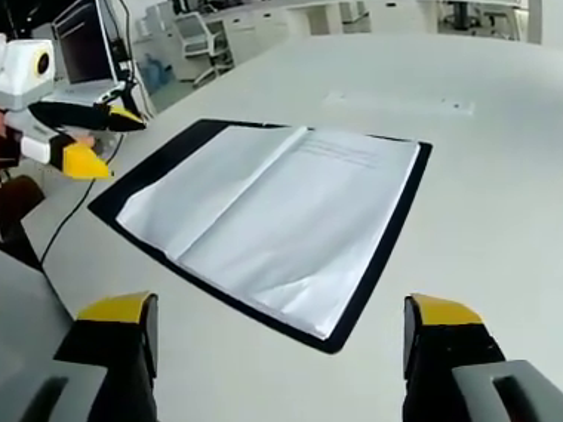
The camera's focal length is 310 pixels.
<question>How far is pixel (265,134) from where the picture was taken? Reply in plain English.</question>
<answer>The distance from the camera to pixel (265,134) is 20.5 in.</answer>
<question>Answer this for the image: the folder seen at (270,211) closer to the camera than pixel (360,131)?</question>
<answer>yes</answer>
<question>Verify: pixel (277,123) has smaller depth from the camera than pixel (196,96).</question>
<answer>yes</answer>
<question>Pixel (354,255) is how far from the camera? Reply in plain English.</question>
<answer>The distance between the lens and pixel (354,255) is 11.3 in.</answer>
<question>Tell me how far into the scene pixel (425,304) sits, measured from the camera. Reply in plain English.</question>
<answer>In camera coordinates, pixel (425,304) has a depth of 3.6 in.</answer>
